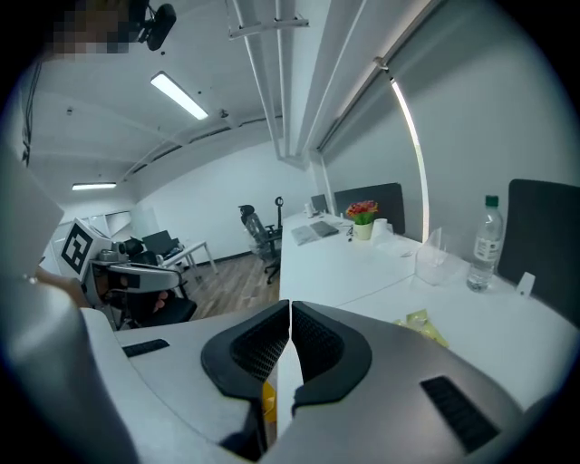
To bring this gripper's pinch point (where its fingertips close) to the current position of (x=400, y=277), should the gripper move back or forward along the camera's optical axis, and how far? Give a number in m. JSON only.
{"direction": "forward", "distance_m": 0.223}

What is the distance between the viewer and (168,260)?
5.314ft

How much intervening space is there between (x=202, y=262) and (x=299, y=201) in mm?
3071

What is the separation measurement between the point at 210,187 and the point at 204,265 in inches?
82.54

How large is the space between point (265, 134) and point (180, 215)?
2959 millimetres

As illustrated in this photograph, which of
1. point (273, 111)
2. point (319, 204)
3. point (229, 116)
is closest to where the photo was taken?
point (273, 111)

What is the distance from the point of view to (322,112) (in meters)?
1.117

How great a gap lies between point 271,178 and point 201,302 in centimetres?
276.0

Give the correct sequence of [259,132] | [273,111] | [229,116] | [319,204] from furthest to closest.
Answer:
[259,132]
[229,116]
[319,204]
[273,111]

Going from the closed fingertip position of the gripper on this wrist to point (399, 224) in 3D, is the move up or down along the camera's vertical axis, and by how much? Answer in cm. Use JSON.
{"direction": "up", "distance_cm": 10.3}

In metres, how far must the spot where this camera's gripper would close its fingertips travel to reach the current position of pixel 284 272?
0.482

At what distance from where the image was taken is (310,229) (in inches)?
42.76

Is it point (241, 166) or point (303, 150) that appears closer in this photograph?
point (303, 150)

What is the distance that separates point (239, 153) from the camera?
9.196 ft

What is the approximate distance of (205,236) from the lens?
318.2cm

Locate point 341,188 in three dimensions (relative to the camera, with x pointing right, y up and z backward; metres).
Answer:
(0.704, 0.660, -1.787)

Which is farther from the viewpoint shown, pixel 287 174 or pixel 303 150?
pixel 287 174

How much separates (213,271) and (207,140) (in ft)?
10.541

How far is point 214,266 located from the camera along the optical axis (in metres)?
2.660

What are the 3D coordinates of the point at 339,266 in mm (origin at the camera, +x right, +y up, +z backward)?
(185, -120, -497)

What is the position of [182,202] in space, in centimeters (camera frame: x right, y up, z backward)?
(-279.5, 84.9, -294.9)

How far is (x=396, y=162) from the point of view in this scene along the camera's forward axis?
72.2 cm

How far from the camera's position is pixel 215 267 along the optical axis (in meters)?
2.668

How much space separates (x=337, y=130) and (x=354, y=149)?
0.409 metres

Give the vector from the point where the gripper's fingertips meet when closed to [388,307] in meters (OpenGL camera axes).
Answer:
(0.235, -0.116, -0.151)

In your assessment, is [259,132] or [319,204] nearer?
[319,204]

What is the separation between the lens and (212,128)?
2.648m
